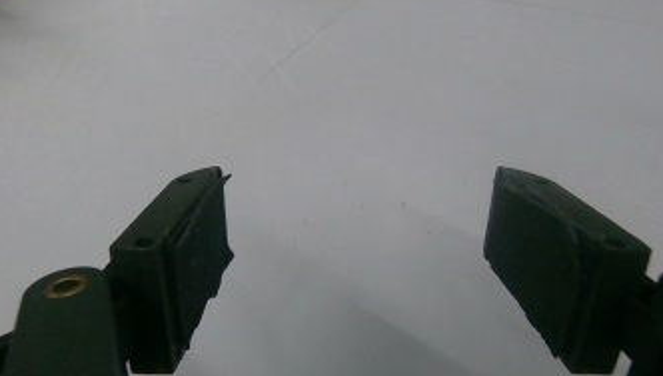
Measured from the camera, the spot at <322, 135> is 0.188 m away.
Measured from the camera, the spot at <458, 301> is 0.131 m away.
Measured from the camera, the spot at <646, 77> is 0.199 m away.
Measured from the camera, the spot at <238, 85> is 0.219 m away.
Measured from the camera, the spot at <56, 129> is 0.205 m away.
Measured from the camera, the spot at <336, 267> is 0.143 m away.
